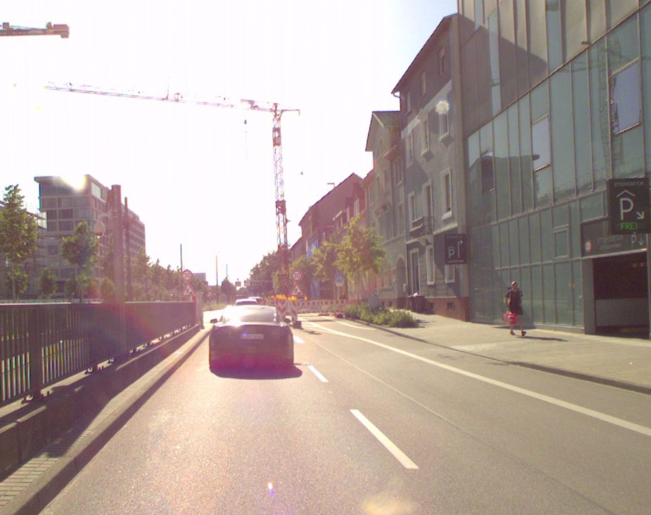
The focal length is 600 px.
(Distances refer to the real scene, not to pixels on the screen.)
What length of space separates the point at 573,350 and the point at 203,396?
11143 millimetres

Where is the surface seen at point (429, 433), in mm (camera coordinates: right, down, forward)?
(1161, 2021, 7096)

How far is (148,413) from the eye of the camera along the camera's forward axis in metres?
7.79

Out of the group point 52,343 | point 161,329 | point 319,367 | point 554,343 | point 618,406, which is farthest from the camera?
point 554,343

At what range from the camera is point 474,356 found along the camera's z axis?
1717 cm

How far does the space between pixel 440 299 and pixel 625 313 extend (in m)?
14.4

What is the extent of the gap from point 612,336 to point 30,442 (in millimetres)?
18969

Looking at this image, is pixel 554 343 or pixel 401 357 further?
pixel 554 343

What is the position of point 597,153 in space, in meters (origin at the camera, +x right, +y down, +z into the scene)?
(8.36, -3.17, 20.80)

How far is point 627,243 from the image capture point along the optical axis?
19.3m

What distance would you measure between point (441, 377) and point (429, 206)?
2676 centimetres

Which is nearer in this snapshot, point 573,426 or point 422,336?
point 573,426

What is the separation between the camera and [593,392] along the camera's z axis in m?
10.6

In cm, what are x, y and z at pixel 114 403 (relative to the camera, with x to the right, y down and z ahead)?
(-286, 194, 765)

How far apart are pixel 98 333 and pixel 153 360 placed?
12.7 feet

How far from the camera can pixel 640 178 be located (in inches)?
705

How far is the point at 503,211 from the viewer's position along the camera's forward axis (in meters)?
27.7

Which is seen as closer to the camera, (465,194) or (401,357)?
(401,357)

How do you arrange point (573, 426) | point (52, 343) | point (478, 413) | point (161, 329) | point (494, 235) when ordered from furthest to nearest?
point (494, 235) > point (161, 329) > point (478, 413) > point (573, 426) > point (52, 343)

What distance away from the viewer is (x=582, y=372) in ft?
41.3

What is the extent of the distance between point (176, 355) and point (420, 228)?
77.4 feet

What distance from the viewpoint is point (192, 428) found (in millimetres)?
7024

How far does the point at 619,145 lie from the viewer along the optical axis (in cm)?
1969
